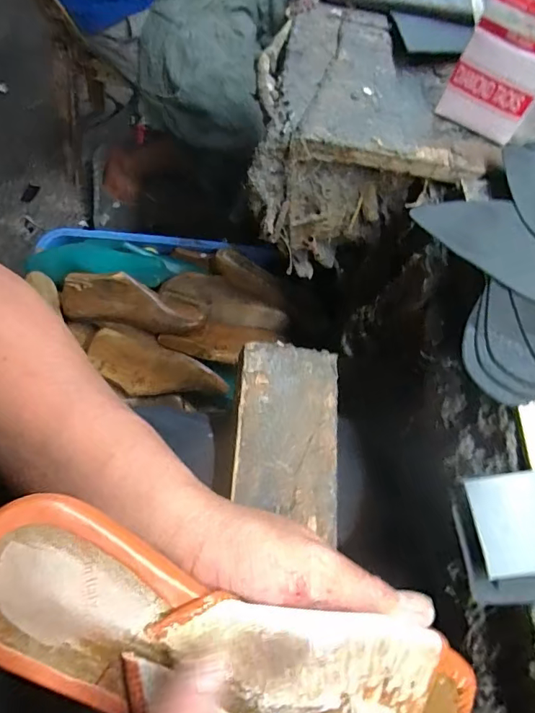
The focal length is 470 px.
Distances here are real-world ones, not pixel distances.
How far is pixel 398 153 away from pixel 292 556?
1.092 ft

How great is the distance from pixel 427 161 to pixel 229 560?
35.4 cm

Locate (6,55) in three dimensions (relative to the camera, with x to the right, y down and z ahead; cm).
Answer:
(-77.3, -90.0, 132.2)

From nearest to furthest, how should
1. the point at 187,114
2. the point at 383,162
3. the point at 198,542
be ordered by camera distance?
the point at 198,542, the point at 383,162, the point at 187,114

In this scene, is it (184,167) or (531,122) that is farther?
(184,167)

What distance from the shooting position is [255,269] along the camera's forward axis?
81.4cm

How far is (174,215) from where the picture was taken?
3.679 ft

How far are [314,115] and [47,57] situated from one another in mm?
1336

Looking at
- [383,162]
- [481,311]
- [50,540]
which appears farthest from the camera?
[383,162]

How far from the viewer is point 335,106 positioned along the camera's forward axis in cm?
41.1

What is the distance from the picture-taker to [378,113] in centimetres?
41.6

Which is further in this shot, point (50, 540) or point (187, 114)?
point (187, 114)

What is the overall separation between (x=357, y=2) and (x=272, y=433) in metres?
0.479

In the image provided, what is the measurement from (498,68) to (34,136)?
1.267m

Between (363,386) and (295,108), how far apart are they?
282mm

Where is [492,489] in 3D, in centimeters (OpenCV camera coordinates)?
(12.8, 7.3, 27.5)

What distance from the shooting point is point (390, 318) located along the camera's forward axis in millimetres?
463

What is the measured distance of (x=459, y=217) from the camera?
359 mm

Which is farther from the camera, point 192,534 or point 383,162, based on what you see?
point 383,162

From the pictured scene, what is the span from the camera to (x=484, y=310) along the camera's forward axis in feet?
1.058

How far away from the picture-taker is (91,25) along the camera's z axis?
78.1 cm

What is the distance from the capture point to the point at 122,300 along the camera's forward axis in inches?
28.51

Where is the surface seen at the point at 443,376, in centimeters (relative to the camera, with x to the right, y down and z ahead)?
(13.4, 1.3, 35.7)
